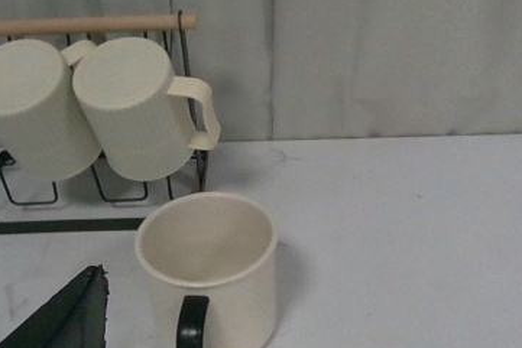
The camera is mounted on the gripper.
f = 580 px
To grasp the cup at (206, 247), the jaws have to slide left.
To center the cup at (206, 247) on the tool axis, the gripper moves 6 centimeters left and 22 centimeters down.
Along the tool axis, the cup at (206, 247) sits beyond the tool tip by 26 centimeters.
